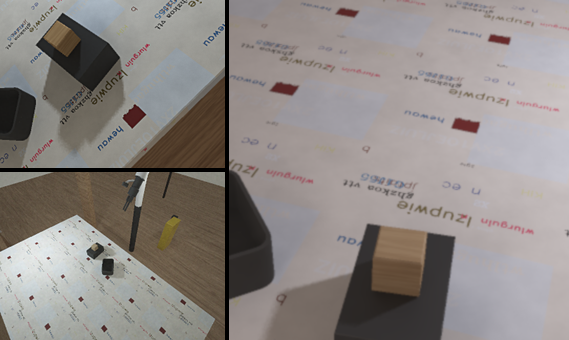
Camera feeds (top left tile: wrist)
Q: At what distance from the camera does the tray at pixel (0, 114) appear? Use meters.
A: 0.585 m
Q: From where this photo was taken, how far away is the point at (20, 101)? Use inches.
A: 20.5 in
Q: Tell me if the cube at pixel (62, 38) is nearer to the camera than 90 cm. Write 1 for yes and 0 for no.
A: 1
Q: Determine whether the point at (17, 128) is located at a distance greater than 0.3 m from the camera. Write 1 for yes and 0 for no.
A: 1
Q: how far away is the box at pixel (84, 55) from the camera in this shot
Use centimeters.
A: 49.0 cm
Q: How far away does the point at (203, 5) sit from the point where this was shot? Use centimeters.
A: 51.1 cm
